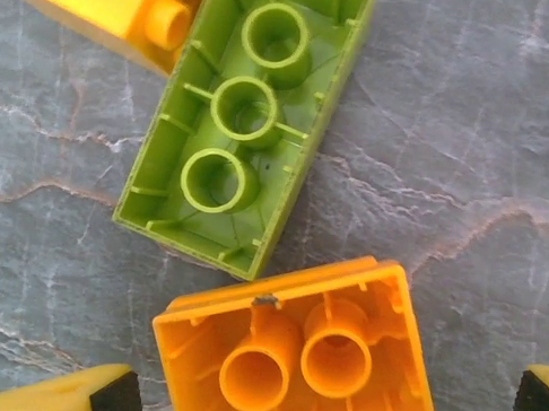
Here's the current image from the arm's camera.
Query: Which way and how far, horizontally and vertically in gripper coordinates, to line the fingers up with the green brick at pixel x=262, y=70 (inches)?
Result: Left 0.6 inches; up 2.3 inches.
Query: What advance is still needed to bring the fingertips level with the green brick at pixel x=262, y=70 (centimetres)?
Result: 3.6 centimetres.
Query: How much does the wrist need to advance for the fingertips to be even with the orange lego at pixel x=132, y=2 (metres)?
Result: 0.022 metres.
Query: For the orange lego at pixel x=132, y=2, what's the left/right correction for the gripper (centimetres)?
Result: Left 3.6 centimetres.
